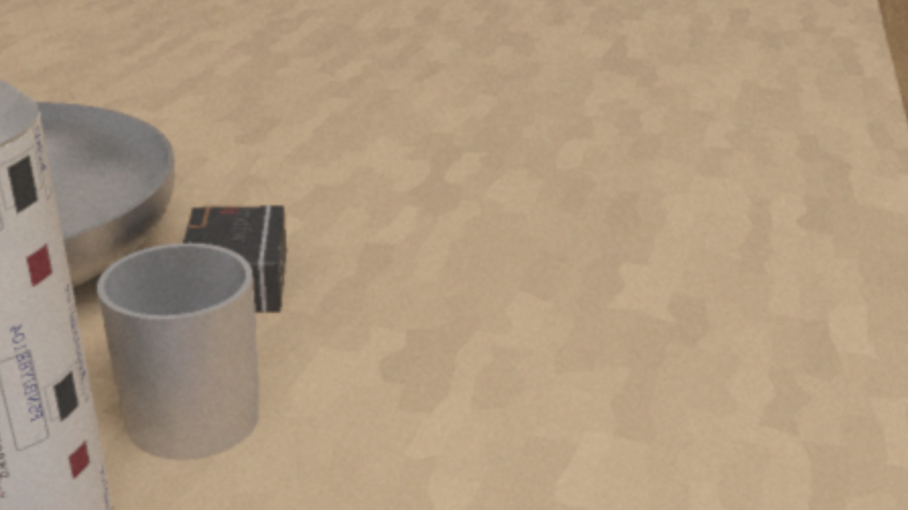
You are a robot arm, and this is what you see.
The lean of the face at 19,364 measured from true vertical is 0 degrees.
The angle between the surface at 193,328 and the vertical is 1 degree.
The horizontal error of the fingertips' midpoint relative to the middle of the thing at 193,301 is 0.20 m.
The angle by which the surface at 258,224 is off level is 0 degrees.
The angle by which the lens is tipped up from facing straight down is 62 degrees.
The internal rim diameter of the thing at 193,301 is 0.04 m.
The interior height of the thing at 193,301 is 0.05 m.
